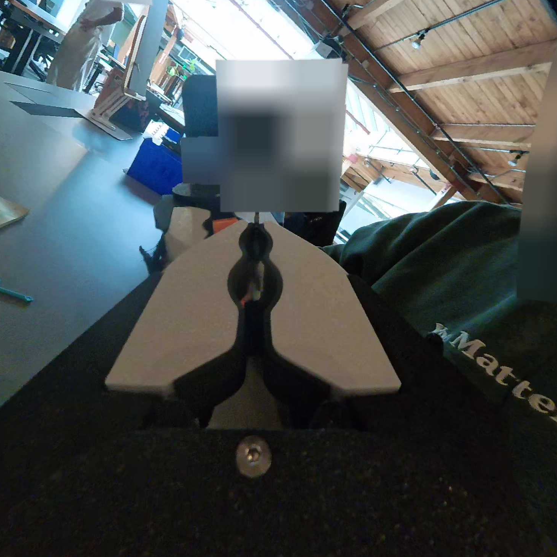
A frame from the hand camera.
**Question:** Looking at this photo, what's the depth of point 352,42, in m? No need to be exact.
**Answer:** ~4.30 metres.

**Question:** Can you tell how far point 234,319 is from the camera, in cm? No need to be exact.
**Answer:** ~8 centimetres.

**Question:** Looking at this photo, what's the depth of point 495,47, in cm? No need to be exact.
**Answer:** ~324 centimetres.

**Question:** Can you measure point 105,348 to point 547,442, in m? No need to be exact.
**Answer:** ~0.25 metres.

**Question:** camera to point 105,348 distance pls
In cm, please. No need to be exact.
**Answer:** ~7 centimetres.

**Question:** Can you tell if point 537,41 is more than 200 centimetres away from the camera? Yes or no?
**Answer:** Yes.

